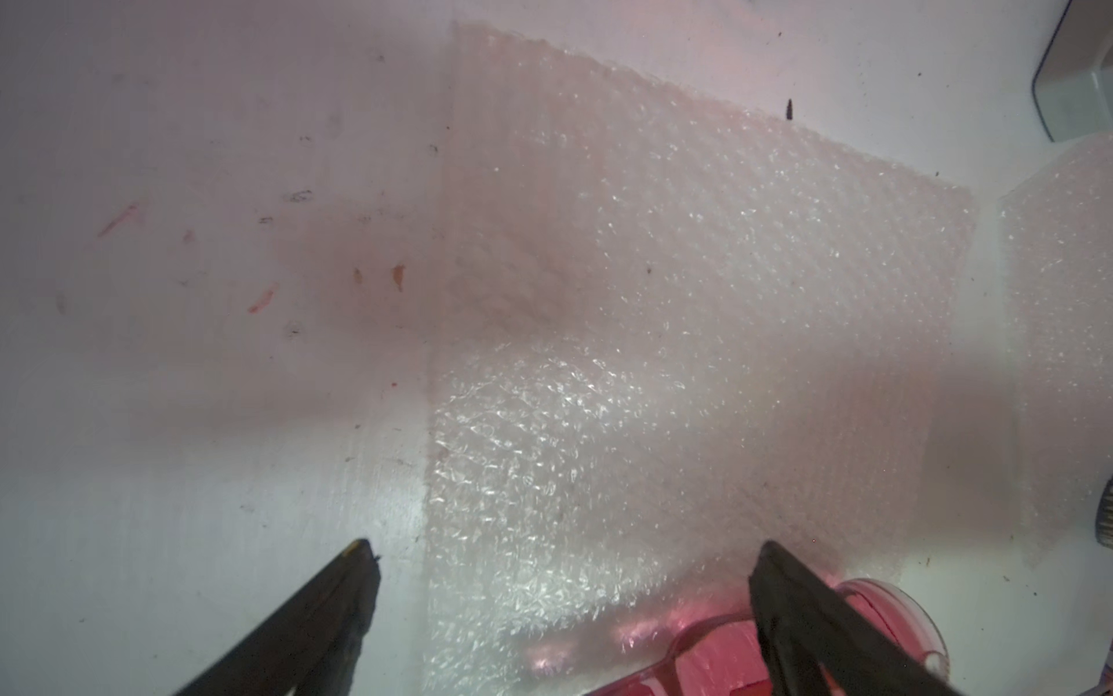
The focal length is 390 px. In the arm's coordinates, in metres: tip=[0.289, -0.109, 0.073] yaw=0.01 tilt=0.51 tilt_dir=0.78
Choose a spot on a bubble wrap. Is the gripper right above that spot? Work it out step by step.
Bubble wrap: pixel (697, 291)
Spot straight below the gripper: (499, 463)
Gap right in the image ~ 0.090 m
Gap up in the image ~ 0.062 m
Image right, in the arm's axes = (cos(yaw), sin(yaw)) = (cos(0.01), sin(0.01)) = (1.000, 0.010)
Image up, in the arm's axes = (-sin(yaw), cos(yaw)) = (-0.010, 1.000)
Move = gap right * image right + gap up * image up = 0.090 * (1.000, 0.010) + 0.062 * (-0.010, 1.000) = (0.089, 0.063) m
Goal = tip + move = (0.289, -0.109) + (0.089, 0.063) = (0.378, -0.046) m
Length of the move = sqrt(0.089**2 + 0.063**2) = 0.109 m
Lined up (within 0.02 m)? 0.109 >= 0.02, so no
